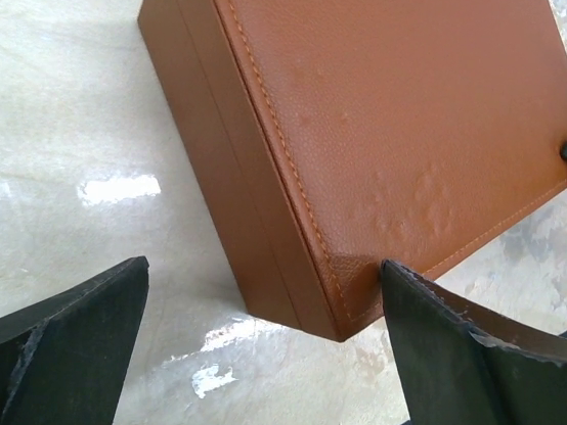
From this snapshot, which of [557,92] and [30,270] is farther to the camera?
[557,92]

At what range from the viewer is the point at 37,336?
0.08 meters

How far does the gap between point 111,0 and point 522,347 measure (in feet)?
0.76

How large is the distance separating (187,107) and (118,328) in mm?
110

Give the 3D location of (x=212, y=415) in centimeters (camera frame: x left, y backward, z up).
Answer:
(3.6, -20.4, -10.3)

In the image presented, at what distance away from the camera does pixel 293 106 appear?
0.15 m

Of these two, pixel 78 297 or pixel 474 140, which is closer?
pixel 78 297

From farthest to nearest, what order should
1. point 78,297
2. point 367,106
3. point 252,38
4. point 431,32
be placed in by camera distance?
point 431,32 → point 367,106 → point 252,38 → point 78,297

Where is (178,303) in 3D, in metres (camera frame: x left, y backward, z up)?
(0.053, -0.202, -0.046)

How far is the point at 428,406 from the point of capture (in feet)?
0.34

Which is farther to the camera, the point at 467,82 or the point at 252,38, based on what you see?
the point at 467,82

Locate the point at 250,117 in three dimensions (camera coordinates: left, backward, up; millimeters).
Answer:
(12, -145, 35)

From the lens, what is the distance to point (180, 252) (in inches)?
8.08

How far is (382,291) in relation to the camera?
148mm

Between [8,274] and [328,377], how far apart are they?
0.573ft

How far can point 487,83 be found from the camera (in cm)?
20.2

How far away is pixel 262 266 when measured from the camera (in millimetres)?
181

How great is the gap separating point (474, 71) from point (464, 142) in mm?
41

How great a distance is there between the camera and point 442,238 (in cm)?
17.4

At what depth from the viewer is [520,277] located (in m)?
0.34

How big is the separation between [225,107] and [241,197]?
40mm

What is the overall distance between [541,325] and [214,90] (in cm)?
34.6

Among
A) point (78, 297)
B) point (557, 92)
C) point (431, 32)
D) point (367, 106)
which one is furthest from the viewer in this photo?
point (557, 92)
